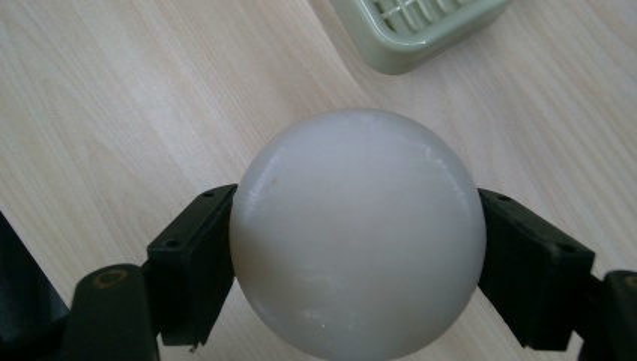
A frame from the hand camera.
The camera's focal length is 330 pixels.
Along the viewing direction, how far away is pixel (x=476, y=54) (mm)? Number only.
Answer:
178
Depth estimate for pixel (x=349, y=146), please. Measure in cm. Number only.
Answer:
7.6
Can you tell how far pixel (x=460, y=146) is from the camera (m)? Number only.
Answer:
0.181
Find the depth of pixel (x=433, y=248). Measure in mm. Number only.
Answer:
76
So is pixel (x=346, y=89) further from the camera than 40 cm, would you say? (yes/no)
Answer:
no
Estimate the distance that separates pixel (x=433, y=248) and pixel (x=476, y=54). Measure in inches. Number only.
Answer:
5.7
